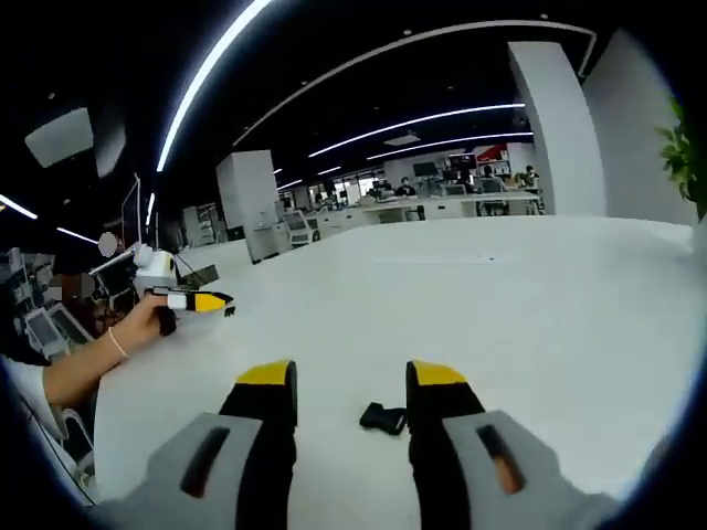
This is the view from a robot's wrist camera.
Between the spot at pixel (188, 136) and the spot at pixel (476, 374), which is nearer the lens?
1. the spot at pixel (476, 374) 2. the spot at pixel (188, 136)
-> 1.
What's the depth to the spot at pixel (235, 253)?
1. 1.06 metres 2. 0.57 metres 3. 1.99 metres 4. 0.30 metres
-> 3.
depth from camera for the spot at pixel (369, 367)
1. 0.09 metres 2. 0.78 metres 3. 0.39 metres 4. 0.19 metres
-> 4.
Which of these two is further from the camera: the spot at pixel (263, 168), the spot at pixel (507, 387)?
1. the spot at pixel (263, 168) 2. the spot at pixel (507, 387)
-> 1.
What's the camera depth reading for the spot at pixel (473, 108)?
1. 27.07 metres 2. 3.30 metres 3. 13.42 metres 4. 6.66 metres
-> 2.
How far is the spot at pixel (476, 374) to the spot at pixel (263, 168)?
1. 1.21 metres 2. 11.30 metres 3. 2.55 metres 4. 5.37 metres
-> 4.
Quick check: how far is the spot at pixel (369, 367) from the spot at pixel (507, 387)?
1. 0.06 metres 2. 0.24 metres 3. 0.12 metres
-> 3.
